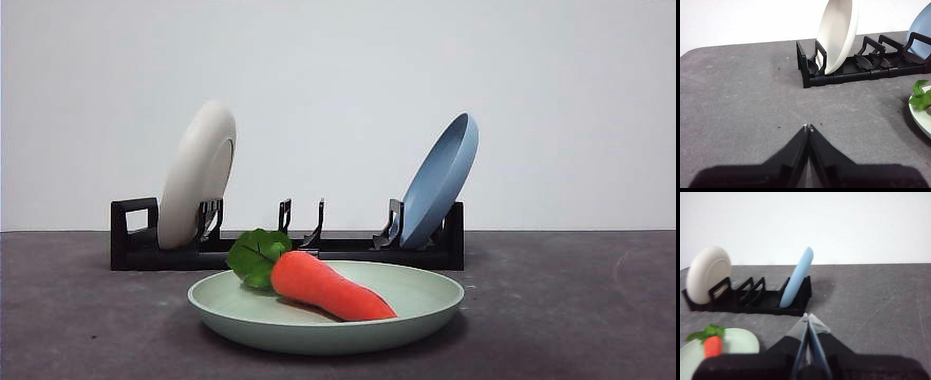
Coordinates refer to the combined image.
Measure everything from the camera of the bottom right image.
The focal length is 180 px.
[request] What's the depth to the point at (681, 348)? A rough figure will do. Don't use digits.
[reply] Forty-one centimetres.
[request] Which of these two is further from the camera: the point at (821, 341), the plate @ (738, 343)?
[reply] The plate @ (738, 343).
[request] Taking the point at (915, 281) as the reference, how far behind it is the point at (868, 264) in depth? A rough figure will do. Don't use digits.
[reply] Seventeen centimetres.
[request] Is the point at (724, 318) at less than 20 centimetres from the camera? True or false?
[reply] False.
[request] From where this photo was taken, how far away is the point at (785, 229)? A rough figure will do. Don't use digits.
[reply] Eighty-two centimetres.
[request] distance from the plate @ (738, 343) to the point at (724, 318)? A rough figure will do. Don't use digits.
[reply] Fourteen centimetres.
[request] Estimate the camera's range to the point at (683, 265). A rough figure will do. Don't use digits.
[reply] One hundred three centimetres.
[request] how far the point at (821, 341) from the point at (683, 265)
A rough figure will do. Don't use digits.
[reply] One hundred twenty centimetres.
